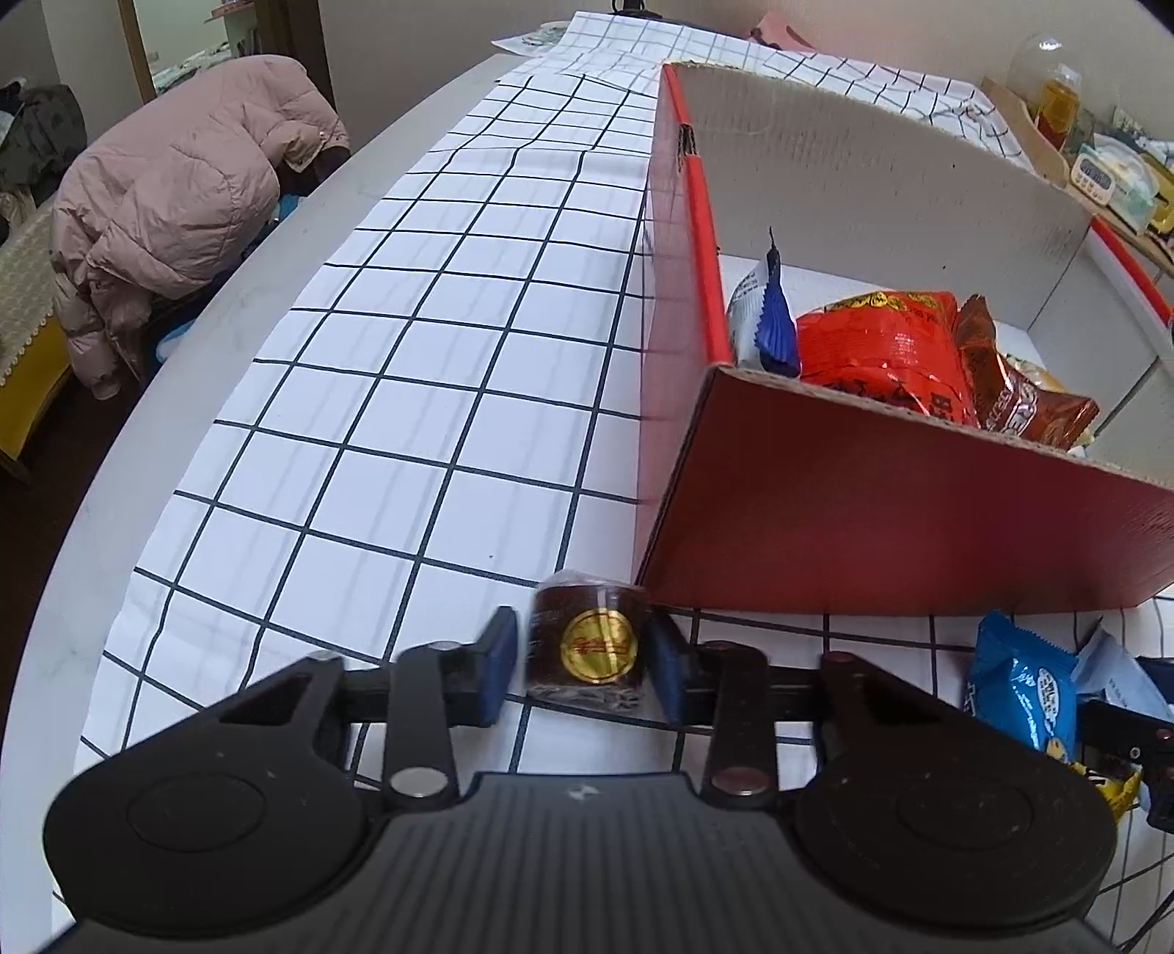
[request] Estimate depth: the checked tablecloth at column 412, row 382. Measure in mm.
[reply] 221mm
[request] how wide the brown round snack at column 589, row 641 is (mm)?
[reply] 28mm
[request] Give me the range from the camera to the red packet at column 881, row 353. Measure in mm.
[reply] 147mm
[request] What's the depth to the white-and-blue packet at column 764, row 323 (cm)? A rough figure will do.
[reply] 14cm
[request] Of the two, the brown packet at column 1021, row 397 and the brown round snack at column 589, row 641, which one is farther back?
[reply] the brown packet
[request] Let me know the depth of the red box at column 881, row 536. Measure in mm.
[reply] 118mm
